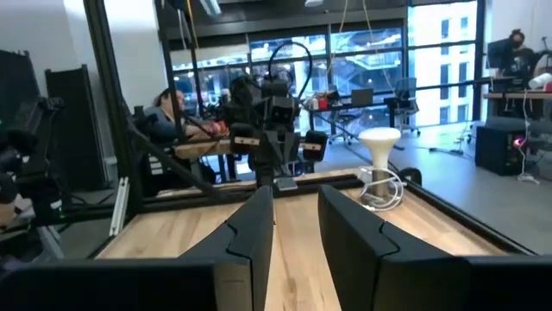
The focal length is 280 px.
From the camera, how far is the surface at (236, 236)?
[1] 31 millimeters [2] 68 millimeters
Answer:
[2]
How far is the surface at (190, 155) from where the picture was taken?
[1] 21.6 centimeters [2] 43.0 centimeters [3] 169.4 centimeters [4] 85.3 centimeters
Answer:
[3]
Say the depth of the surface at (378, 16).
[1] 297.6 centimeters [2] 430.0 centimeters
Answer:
[2]
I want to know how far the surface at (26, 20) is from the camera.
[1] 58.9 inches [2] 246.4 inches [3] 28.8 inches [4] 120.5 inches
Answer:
[4]
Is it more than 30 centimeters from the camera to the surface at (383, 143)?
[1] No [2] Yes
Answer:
[2]
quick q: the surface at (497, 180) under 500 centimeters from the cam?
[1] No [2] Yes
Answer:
[2]
